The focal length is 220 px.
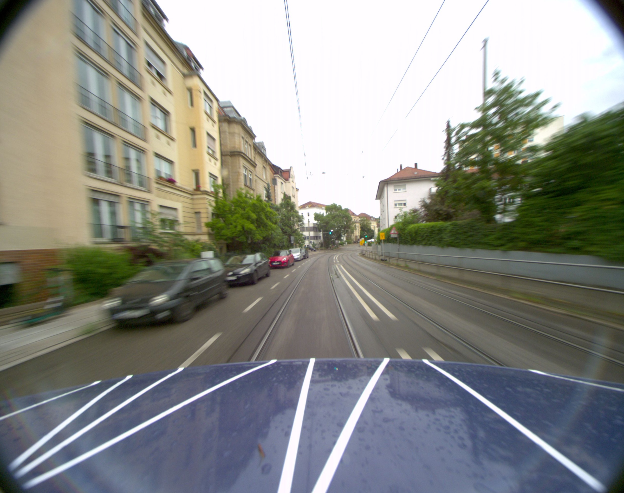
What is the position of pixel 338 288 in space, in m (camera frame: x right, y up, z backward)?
(0.99, -1.55, -8.60)

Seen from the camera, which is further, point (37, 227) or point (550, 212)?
point (37, 227)

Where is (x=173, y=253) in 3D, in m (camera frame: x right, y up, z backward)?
(-7.24, -0.23, -11.37)

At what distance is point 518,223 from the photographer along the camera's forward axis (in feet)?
28.2

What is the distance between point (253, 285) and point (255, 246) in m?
16.3

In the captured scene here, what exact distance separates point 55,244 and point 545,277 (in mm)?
18619

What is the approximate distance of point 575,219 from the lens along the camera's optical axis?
6684 mm

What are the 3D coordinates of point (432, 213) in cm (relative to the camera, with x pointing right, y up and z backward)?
(1006, 301, -1848)

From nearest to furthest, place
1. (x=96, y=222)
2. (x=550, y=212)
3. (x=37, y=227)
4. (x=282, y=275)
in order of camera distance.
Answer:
1. (x=550, y=212)
2. (x=37, y=227)
3. (x=96, y=222)
4. (x=282, y=275)

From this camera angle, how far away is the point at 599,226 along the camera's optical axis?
6.13m

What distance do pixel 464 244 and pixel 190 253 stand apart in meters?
16.6

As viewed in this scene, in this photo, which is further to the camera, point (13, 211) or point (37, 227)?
point (37, 227)

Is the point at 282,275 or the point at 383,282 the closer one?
the point at 383,282

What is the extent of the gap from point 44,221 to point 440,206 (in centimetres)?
2445

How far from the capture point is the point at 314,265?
61.8ft

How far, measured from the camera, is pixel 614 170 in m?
5.92

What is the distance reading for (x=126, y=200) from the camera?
11100 mm

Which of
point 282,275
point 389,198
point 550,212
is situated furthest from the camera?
point 389,198

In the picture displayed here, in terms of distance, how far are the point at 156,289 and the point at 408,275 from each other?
35.3 feet

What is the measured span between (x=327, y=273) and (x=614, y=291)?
34.2 feet

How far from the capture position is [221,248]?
20.8 m

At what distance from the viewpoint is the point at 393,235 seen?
2259 centimetres

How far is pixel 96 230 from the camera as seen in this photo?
32.4 feet
